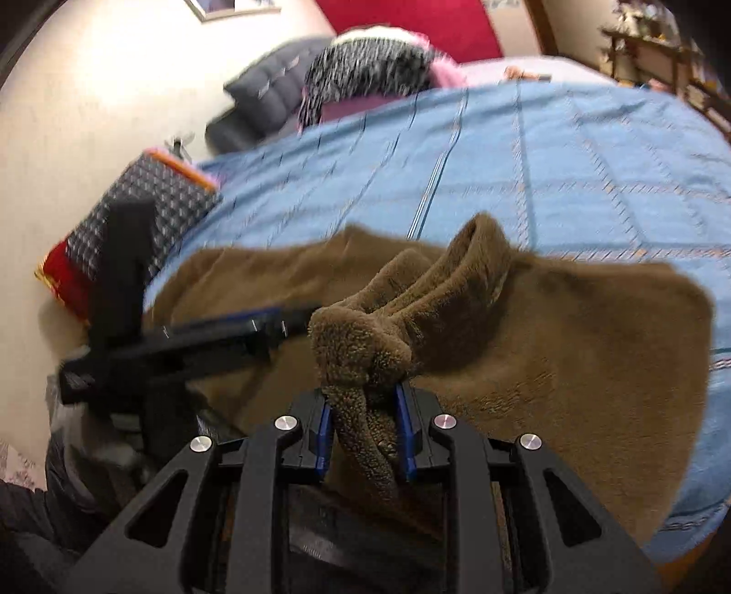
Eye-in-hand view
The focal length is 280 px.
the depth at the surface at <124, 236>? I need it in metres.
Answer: 0.101
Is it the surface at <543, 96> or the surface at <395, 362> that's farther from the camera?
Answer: surface at <543, 96>
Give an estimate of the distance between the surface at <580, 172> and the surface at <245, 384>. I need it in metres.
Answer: 0.475
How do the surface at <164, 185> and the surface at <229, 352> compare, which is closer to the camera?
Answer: surface at <229, 352>
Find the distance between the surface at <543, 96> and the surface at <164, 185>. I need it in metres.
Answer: 1.029
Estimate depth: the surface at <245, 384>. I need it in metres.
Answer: 0.238
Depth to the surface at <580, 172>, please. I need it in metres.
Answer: 0.266
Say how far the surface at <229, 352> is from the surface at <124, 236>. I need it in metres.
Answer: 0.084
